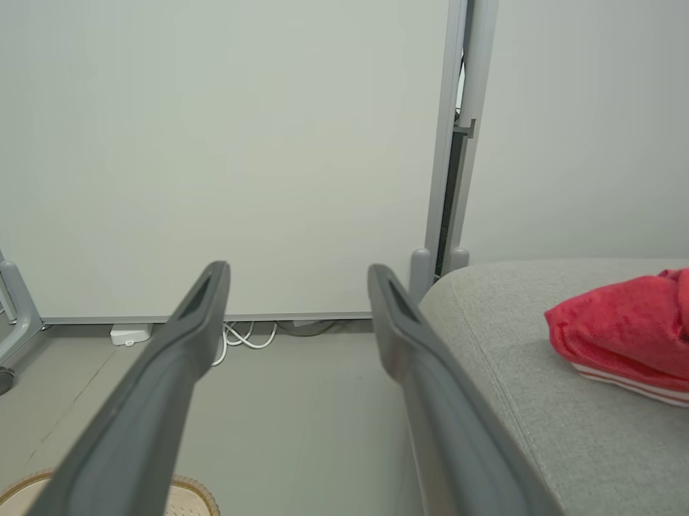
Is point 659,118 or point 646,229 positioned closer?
point 659,118

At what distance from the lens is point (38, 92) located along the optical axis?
0.566 meters

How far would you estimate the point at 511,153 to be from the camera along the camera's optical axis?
68.8cm

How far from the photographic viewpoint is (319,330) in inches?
35.00

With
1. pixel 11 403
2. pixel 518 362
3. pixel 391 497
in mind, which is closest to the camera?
pixel 518 362

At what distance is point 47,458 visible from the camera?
55.4cm

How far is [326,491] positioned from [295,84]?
67.7cm

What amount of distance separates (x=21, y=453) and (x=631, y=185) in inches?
49.83

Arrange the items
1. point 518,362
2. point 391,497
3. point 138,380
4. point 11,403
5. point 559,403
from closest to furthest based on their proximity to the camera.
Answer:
point 138,380 < point 559,403 < point 518,362 < point 391,497 < point 11,403

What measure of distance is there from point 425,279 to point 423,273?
16mm

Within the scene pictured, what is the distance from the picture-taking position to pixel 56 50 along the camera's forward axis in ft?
1.769

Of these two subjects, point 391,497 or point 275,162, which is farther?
point 275,162

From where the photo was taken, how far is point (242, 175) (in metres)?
0.669

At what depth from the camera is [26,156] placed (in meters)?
0.614

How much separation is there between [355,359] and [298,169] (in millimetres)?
441

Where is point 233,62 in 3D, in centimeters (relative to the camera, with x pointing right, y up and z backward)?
(-19.0, 33.7, -57.8)

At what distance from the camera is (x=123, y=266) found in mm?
741

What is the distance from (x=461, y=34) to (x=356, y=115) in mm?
210

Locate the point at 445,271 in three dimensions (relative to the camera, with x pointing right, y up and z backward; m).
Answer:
(0.220, -0.029, -0.809)

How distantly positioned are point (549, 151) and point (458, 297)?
1.391 ft

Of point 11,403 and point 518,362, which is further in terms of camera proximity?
point 11,403

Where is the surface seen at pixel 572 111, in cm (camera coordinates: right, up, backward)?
(40.3, 26.1, -65.7)

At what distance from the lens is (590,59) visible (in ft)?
2.027
